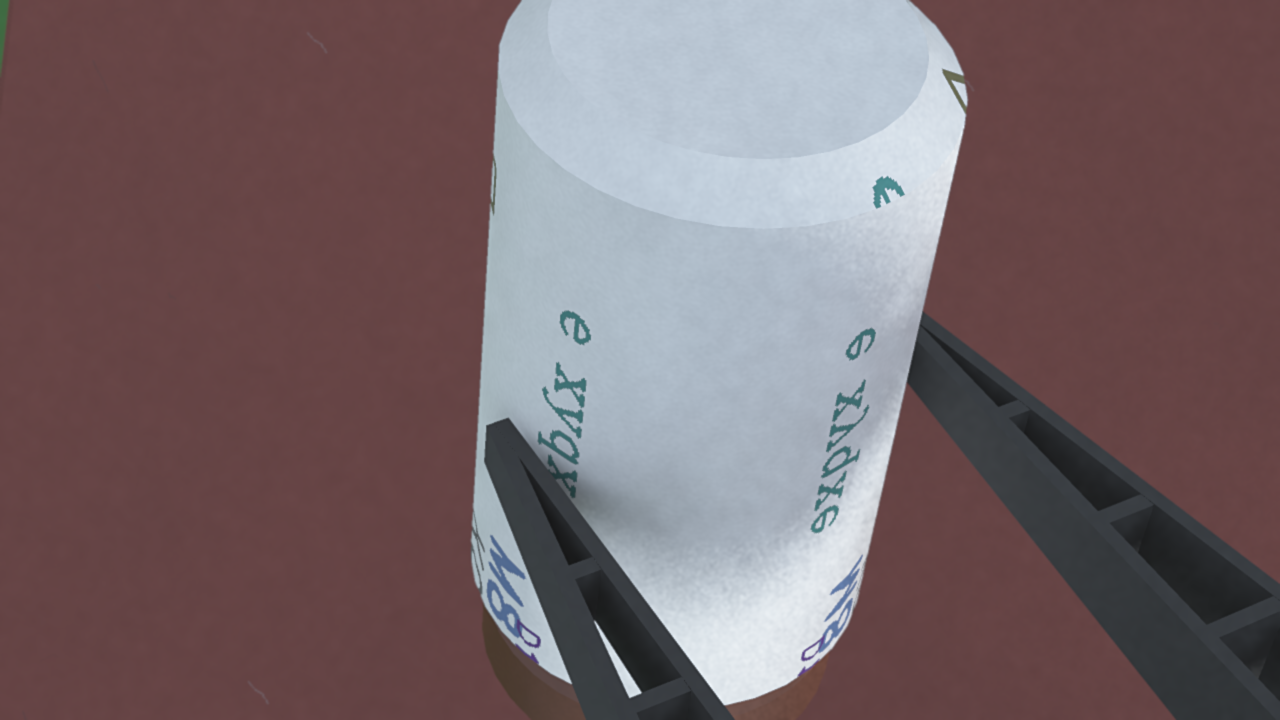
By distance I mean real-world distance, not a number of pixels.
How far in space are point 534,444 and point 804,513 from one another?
3.9 cm

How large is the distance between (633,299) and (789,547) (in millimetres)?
53

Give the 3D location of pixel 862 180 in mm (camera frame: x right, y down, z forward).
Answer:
(28, -22, 307)

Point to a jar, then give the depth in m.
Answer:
(709, 314), 0.314 m

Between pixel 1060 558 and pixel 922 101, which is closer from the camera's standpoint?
pixel 922 101

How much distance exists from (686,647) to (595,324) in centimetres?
6.2

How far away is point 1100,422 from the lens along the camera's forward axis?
0.65 meters

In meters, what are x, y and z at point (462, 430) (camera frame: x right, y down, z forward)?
(-0.047, 0.018, 0.652)

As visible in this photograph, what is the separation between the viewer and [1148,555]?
13.70 inches

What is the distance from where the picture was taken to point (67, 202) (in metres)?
0.66

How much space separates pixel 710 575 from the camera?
1.145 ft

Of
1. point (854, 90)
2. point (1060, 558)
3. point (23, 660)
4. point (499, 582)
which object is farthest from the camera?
point (23, 660)

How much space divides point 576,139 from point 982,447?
8.6 centimetres

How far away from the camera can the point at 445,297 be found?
2.161 feet

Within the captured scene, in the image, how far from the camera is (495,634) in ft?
1.28

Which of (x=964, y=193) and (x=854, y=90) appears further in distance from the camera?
(x=964, y=193)

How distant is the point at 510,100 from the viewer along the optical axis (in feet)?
1.04

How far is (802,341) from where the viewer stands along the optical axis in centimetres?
31.9
